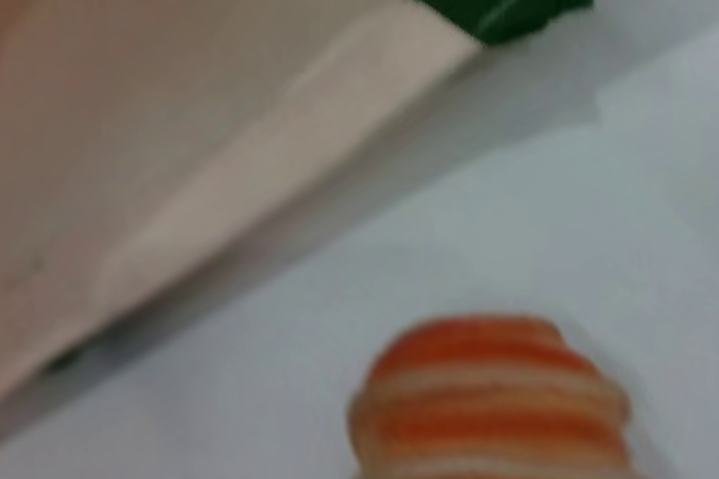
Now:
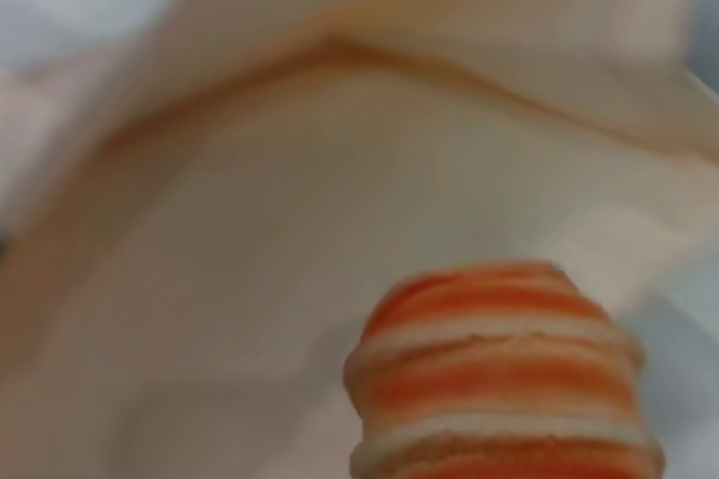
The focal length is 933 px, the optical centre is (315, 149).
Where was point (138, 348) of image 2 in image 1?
[94, 56]
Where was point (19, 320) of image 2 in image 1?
out of view
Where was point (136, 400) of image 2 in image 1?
[101, 102]
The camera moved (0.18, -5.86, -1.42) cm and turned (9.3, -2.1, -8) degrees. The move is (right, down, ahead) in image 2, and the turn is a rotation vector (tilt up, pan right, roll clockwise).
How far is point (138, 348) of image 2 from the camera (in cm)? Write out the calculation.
Match in image 1: (94, 56)
Lens distortion: small
With the camera's turn undone = (94, 56) rotated by (-9.3, 2.1, 8) degrees = (135, 180)
Parallax in y = 180 - 348 = -168 px
Pixels from centre = 180 - 149 = 31 px
Depth = (focal length · move down - pixels from centre · move ahead) / parallax = (933 · (-5.86) - 31 · (-1.42)) / (-168) = (-5467.38 - (-44.02)) / (-168) = -5423.36 / (-168) = 32.3 cm
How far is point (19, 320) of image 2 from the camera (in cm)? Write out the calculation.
Match in image 1: out of view, so can't triangulate
Depth by eye ≈ 33.9 cm
